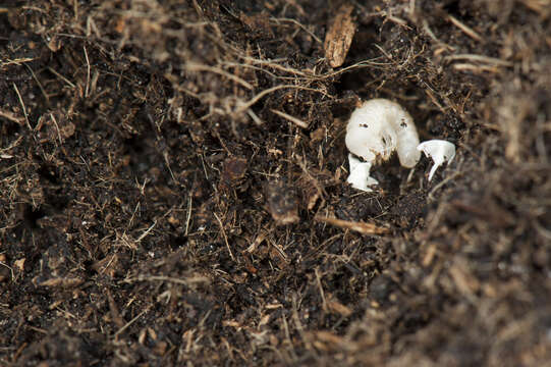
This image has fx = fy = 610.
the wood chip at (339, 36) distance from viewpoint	7 cm
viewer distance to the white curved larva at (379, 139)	7 cm
